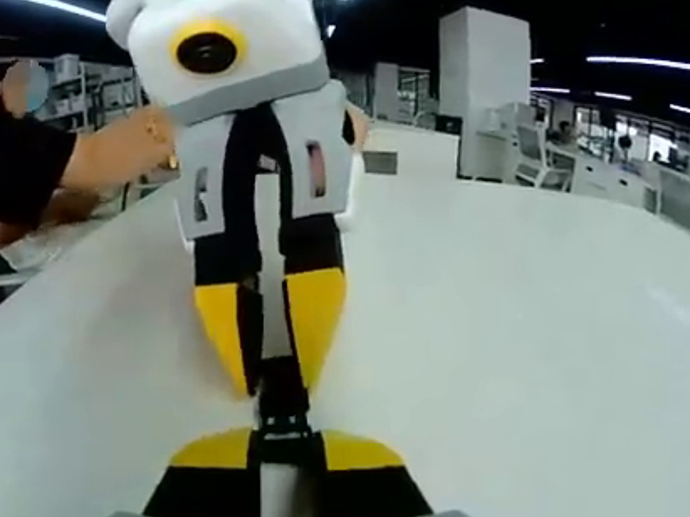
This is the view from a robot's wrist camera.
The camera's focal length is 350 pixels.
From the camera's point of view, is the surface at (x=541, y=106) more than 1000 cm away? no
